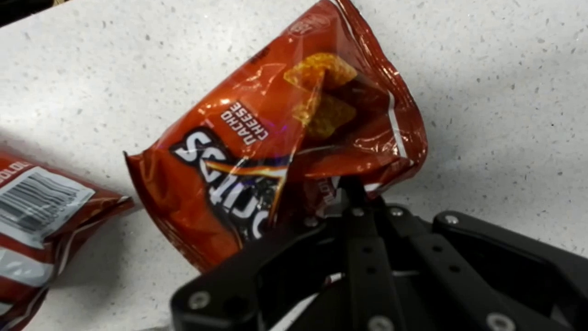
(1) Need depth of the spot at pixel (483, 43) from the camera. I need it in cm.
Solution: 19.2 cm
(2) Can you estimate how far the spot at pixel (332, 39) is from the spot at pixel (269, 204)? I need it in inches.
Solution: 2.9 in
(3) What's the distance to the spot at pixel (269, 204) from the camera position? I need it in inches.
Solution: 5.2 in
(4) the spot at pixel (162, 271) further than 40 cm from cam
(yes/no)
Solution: No
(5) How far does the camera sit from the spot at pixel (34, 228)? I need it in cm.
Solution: 16.8 cm
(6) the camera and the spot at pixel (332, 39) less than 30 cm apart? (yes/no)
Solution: Yes
